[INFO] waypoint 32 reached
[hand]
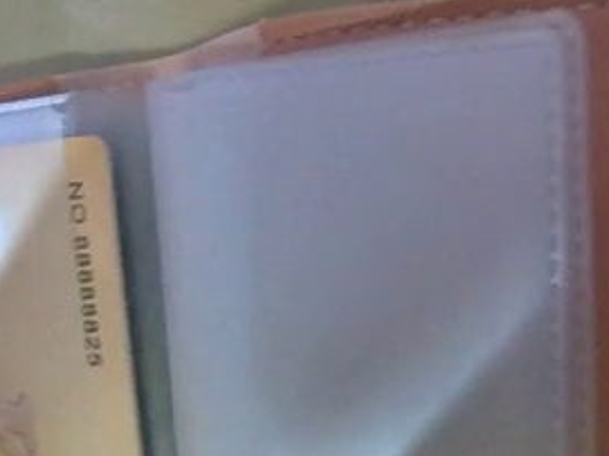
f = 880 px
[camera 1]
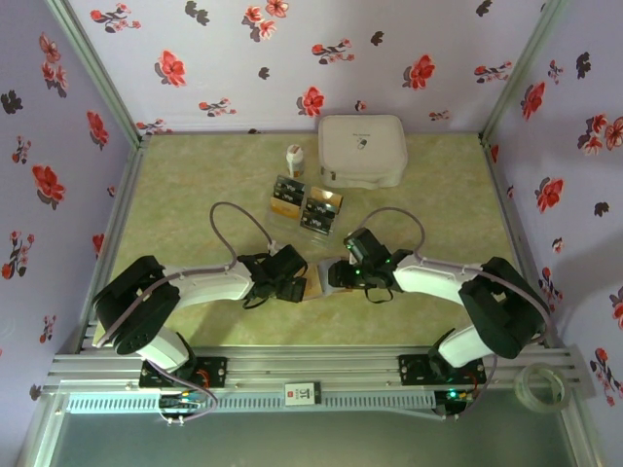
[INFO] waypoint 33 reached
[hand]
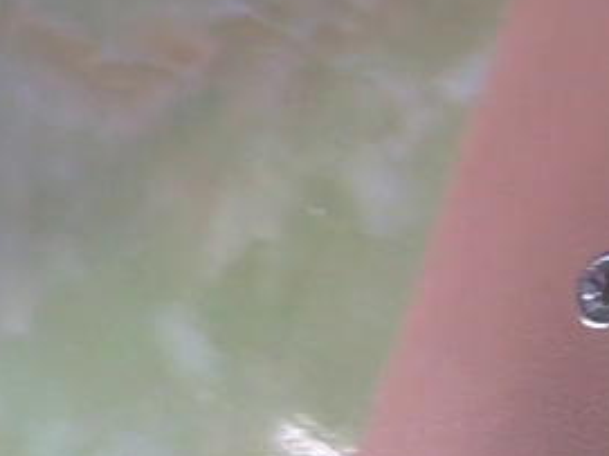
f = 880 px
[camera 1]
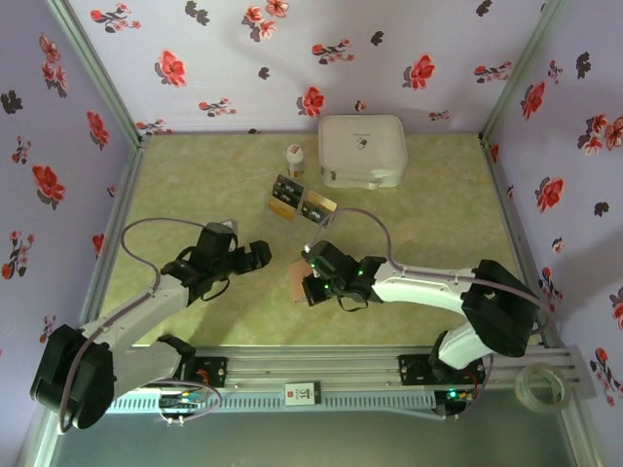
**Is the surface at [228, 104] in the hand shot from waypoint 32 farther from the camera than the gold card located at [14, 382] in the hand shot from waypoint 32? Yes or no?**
No.

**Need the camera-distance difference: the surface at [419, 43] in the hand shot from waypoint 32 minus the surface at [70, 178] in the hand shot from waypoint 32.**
-3.6 cm.

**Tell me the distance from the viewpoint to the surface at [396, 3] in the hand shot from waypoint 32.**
10.6 cm.

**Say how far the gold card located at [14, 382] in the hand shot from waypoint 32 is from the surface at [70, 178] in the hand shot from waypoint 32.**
3.4 cm.

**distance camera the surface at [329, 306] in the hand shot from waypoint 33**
16.6 cm.

